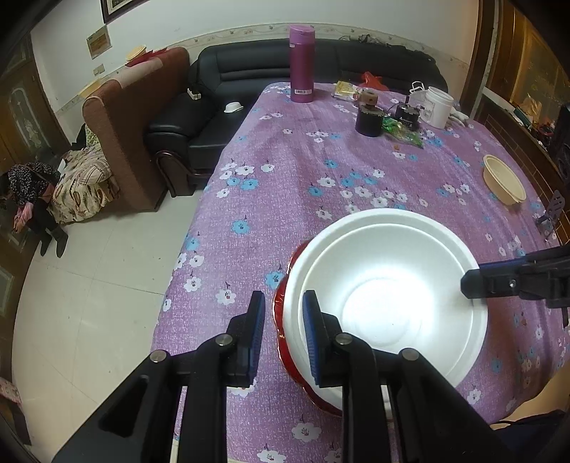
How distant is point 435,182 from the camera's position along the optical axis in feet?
1.063

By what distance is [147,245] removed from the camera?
117.6cm

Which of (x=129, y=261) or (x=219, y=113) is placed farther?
(x=219, y=113)

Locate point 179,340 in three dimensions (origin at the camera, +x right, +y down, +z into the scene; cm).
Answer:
(-10.9, 10.5, 19.2)

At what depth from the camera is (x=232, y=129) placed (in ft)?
3.610

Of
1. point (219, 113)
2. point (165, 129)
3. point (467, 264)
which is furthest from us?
point (219, 113)

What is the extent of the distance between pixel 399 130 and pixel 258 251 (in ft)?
1.340

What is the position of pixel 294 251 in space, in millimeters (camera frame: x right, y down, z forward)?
(11, 13, 241)

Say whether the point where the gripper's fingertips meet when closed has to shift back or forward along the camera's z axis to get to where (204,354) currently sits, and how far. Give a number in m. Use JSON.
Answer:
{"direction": "back", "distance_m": 0.063}

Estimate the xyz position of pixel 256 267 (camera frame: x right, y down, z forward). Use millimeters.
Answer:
(-31, 31, 239)

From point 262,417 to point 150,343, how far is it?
3.365ft

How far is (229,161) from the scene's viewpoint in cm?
34.1

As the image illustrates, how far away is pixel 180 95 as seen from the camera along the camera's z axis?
1.172 meters

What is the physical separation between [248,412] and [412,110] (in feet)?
2.046

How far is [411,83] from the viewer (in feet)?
3.435

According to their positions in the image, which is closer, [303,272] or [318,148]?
[303,272]

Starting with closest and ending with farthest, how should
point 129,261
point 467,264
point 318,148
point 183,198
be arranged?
1. point 467,264
2. point 318,148
3. point 129,261
4. point 183,198

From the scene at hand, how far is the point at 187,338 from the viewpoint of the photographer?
0.634ft

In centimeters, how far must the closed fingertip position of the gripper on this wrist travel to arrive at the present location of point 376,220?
9.0

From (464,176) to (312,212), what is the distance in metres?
0.359

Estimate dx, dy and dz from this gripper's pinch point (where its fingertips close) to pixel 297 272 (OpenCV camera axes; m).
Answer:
(0.009, -0.014, 0.006)

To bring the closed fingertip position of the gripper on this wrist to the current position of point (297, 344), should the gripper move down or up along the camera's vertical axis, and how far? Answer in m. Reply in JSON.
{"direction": "down", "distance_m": 0.022}

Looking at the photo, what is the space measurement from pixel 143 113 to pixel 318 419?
145.3cm

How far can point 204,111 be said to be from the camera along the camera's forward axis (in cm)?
113.9

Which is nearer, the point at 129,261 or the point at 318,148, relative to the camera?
the point at 318,148

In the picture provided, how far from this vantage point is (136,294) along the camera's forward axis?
100.2cm

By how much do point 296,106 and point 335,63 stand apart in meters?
1.036
